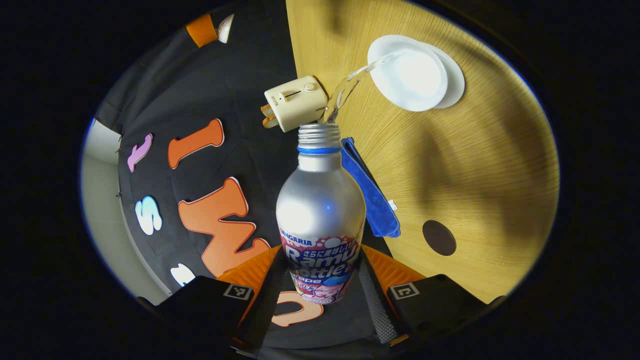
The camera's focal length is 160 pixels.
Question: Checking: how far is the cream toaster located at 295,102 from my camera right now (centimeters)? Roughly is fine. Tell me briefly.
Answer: 32 centimeters or so.

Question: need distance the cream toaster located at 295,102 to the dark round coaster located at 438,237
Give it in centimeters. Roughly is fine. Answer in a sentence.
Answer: I get 41 centimeters.

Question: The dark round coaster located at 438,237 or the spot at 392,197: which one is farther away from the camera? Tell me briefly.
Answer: The spot at 392,197.

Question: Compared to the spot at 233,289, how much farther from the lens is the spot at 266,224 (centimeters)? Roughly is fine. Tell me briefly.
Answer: Around 41 centimeters deeper.

